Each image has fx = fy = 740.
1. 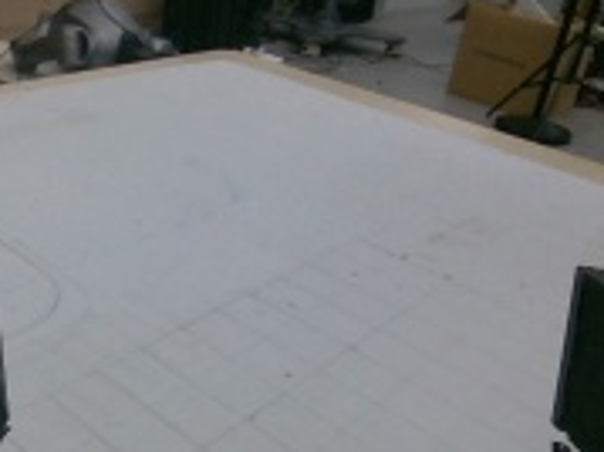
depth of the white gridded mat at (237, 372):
0.246 metres
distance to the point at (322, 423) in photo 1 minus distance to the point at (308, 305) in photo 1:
-0.062 metres
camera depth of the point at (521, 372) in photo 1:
0.275 metres
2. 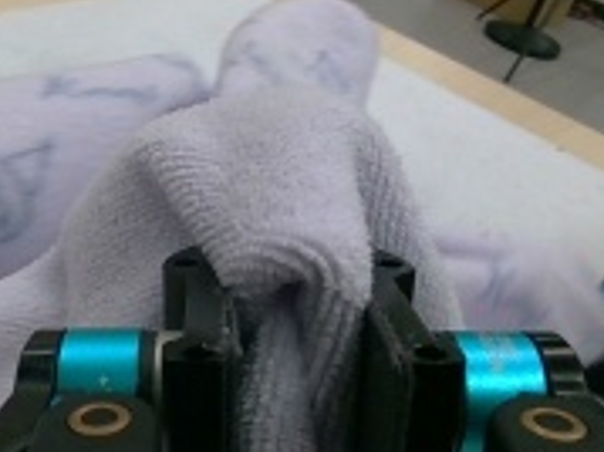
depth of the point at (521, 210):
0.359 metres
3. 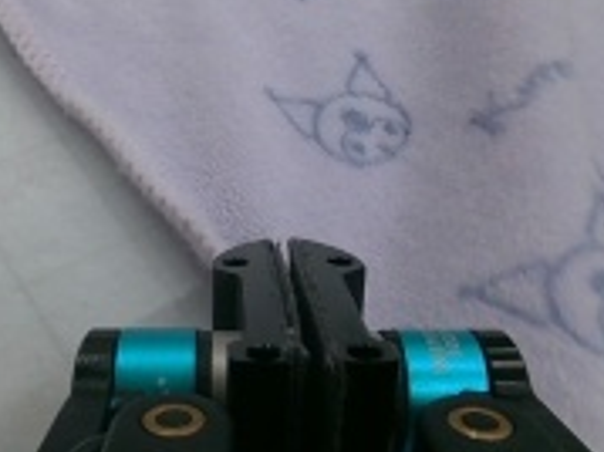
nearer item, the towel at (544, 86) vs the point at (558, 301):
The point at (558, 301)
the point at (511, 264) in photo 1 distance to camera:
0.356 metres
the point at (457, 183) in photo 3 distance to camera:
0.133 metres
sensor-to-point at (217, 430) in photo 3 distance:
0.065 metres
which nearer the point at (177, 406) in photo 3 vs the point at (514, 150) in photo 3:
The point at (177, 406) in photo 3
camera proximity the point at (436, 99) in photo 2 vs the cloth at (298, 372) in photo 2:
The cloth at (298, 372) in photo 2
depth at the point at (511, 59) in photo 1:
2.881 metres
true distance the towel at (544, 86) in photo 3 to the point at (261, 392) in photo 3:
0.111 metres
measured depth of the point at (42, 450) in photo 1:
0.197 metres
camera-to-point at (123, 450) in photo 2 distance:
0.063 metres
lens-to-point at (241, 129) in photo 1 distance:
0.469 metres
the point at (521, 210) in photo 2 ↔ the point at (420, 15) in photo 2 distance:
2.388 metres
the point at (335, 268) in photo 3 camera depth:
0.093 metres
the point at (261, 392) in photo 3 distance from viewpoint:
0.073 metres
